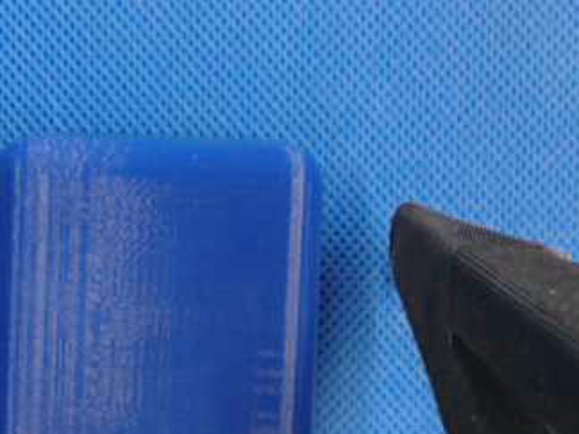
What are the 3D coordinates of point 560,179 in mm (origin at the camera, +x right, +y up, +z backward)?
(42, 6, -182)

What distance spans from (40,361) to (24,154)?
0.078ft

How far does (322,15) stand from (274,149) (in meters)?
0.050

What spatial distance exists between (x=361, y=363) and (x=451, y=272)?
4.5 centimetres

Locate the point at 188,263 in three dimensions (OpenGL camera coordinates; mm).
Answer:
(-12, -5, -130)

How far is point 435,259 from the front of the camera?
0.480ft

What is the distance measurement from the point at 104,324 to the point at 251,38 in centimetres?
6.3

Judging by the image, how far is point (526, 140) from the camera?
0.181 meters

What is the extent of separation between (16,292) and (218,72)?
60mm

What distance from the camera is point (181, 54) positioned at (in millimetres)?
174

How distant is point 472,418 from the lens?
0.138 meters

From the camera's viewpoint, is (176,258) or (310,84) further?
(310,84)

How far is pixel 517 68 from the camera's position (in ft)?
0.590

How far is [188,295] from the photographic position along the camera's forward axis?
0.426ft

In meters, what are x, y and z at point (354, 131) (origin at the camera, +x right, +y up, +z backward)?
(0.010, 0.013, -0.178)

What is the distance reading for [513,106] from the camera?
18.0 cm

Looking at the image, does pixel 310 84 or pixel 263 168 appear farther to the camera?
pixel 310 84

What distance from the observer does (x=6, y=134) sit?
0.565 ft

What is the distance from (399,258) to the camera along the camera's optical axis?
0.537 feet

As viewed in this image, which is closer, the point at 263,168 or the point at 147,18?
the point at 263,168
